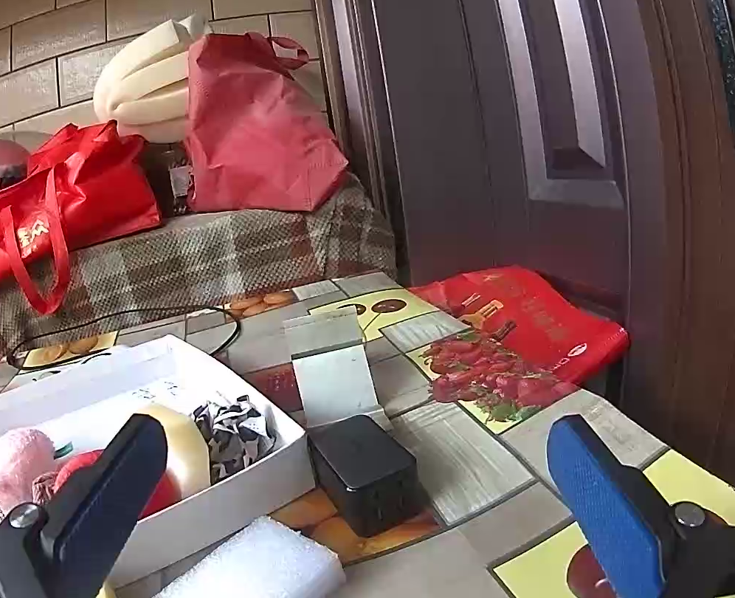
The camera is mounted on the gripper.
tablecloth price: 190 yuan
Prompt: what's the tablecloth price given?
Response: 190 yuan

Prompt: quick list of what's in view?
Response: A white open box with soft items in it, a black box, a white foam block, red bags, a patterned tablecloth, a plaid cover, a dark door and two blue gripper fingers.

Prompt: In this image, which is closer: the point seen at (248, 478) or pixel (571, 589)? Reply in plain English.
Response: Pixel (571, 589) is nearer.

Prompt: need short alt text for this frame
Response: Gripper over a cluttered table by a door

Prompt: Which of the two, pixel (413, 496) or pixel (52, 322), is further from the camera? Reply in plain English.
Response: That would be pixel (52, 322).

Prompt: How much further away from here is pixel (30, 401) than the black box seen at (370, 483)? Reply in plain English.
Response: Close to 125 millimetres.

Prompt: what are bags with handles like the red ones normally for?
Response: carrying shopping or other items

